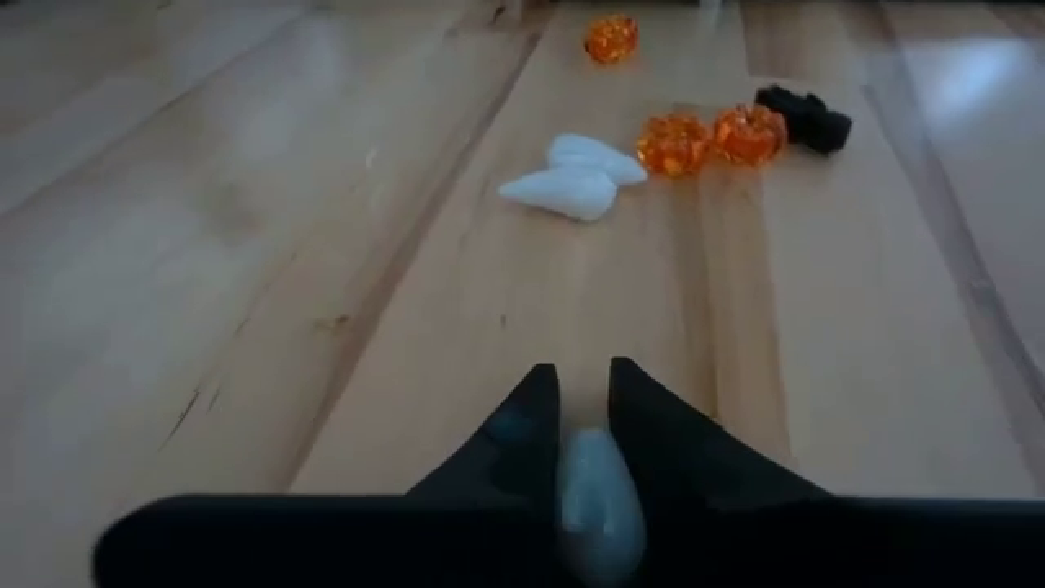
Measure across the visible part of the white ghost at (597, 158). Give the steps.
Real size ≈ 2.7 cm
Edges: (551, 146), (645, 172)
Size in the image = √((645 − 551)² + (172 − 146)²) = 98 px
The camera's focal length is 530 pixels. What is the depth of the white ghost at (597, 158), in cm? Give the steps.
Depth = focal length × real size / size in the image = 530 × 2.7 / 98 = 14.6 cm
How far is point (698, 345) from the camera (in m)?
0.108
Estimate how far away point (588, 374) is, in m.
0.105
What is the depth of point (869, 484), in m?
0.090
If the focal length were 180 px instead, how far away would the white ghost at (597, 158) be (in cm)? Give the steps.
Depth = focal length × real size / size in the image = 180 × 2.7 / 98 = 5.0 cm
